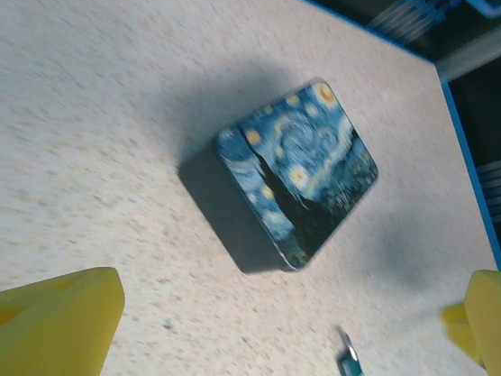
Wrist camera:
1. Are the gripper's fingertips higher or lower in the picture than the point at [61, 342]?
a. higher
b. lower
a.
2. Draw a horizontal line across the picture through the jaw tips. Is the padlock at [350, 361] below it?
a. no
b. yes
b.
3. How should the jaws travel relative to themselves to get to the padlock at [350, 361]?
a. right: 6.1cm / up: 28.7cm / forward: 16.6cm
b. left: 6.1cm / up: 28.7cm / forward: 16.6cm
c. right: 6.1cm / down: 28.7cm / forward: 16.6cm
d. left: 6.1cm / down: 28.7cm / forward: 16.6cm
c.
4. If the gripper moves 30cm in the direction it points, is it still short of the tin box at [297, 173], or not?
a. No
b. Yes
a.
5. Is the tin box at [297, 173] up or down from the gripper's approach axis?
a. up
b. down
b.
